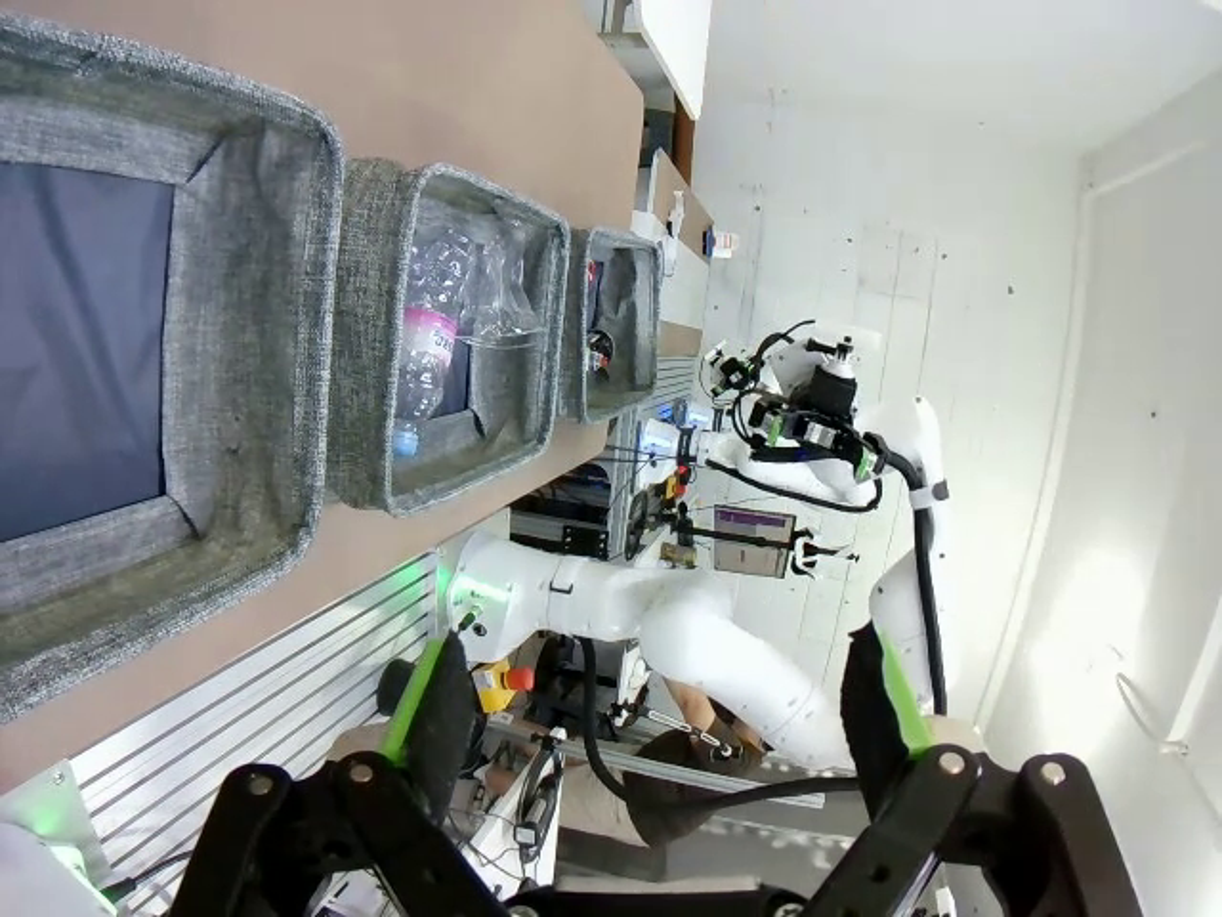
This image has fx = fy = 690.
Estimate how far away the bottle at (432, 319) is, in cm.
51.2
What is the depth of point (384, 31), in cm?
40.3
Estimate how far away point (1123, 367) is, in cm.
248.6
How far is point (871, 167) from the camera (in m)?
3.22
